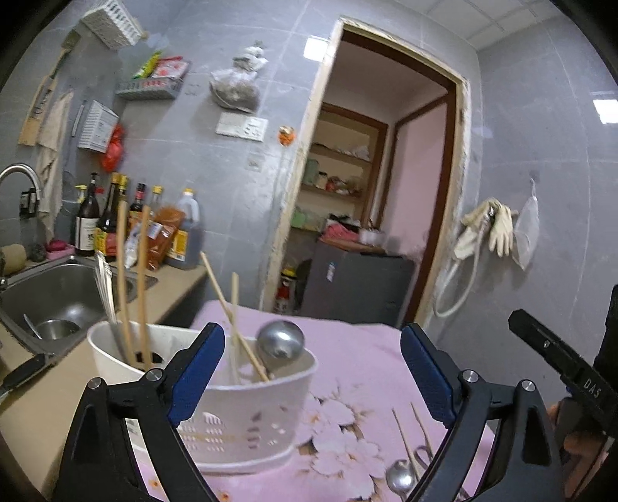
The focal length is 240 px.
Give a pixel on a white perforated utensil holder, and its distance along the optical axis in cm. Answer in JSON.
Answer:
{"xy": [247, 421], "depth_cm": 13.9}

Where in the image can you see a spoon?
(399,479)

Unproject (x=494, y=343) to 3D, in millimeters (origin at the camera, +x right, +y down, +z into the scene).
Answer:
(716, 322, 673)

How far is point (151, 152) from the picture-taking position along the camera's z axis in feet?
2.149

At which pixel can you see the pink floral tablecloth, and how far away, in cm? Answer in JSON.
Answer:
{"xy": [347, 386], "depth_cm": 33.6}

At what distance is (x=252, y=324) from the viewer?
0.453 meters

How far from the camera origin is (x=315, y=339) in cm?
46.4

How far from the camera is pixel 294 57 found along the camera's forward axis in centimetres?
66.6

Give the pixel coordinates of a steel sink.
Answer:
(50, 293)

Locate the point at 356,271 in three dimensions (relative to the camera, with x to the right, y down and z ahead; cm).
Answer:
(24.8, 5.8, 126.6)

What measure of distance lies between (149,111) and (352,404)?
1078mm

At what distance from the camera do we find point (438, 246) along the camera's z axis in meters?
0.974

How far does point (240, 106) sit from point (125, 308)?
29.61 inches

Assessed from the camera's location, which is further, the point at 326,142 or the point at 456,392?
the point at 326,142

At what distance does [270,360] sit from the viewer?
193 millimetres

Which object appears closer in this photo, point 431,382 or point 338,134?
point 431,382

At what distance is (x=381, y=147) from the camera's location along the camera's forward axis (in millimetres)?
1990

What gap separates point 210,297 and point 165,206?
36.7 centimetres

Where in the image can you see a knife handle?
(23, 374)

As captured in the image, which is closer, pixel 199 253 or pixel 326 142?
pixel 199 253

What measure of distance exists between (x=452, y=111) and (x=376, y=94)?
1.207 meters

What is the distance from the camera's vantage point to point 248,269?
0.810 meters
